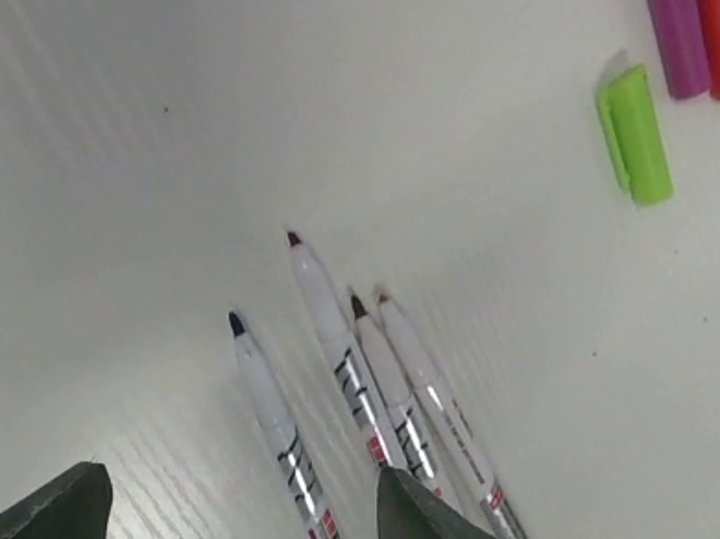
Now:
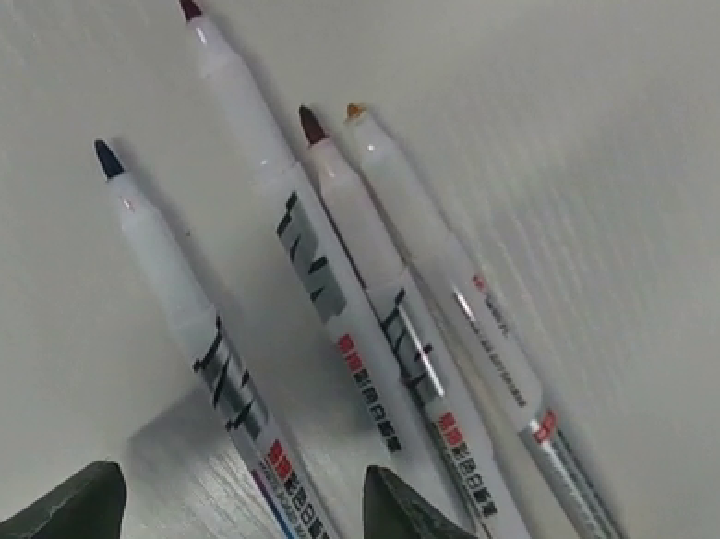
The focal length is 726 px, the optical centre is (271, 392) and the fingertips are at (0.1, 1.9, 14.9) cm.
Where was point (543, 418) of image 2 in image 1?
[495, 492]
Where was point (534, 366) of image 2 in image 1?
[487, 458]
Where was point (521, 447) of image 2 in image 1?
[481, 513]
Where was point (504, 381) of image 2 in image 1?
[471, 466]
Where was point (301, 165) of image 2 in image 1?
[351, 330]
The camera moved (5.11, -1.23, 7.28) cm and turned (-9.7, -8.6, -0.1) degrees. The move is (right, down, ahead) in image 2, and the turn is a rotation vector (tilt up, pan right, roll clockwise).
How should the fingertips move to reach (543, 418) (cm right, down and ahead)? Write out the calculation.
In image 1: (495, 492)
Lens distortion: small
Corrected for the turn = (495, 492) rotated by (9.7, 8.6, 0.1) degrees = (618, 371)
Parallax in x = 618 - 543 = 75 px
Pixels from centre = 618 - 271 = 347 px
Depth = (focal length * move right - pixels from centre * move ahead) / parallax = (726 * 5.11 - 347 * 7.28) / 75 = (3709.86 - 2526.16) / 75 = 1183.7 / 75 = 15.8 cm
Right of the camera = (x - centre x) * depth / focal length = (543 - 271) * 15.8 / 726 = 5.9 cm
Down from the camera = (y - centre y) * depth / focal length = (418 - 392) * 15.8 / 726 = 0.6 cm
From the fingertips = (right, down, depth) - fingertips = (5.9, 0.6, 15.8) - (0.1, 1.9, 14.9) = (5.8, -1.3, 0.9) cm
Would closing now pinch that exact spot? no
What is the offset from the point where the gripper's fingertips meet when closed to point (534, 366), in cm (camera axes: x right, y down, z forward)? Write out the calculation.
In image 1: (487, 458)
Lens distortion: small
Corrected for the turn = (487, 458) rotated by (9.7, 8.6, 0.1) degrees = (612, 335)
Parallax in x = 612 - 534 = 78 px
Pixels from centre = 612 - 271 = 341 px
Depth = (focal length * move right - pixels from centre * move ahead) / parallax = (726 * 5.11 - 341 * 7.28) / 78 = (3709.86 - 2482.48) / 78 = 1227.38 / 78 = 15.7 cm
Right of the camera = (x - centre x) * depth / focal length = (534 - 271) * 15.7 / 726 = 5.7 cm
Down from the camera = (y - centre y) * depth / focal length = (366 - 392) * 15.7 / 726 = -0.6 cm
From the fingertips = (right, down, depth) - fingertips = (5.7, -0.6, 15.7) - (0.1, 1.9, 14.9) = (5.6, -2.5, 0.8) cm
Would closing now pinch that exact spot? no
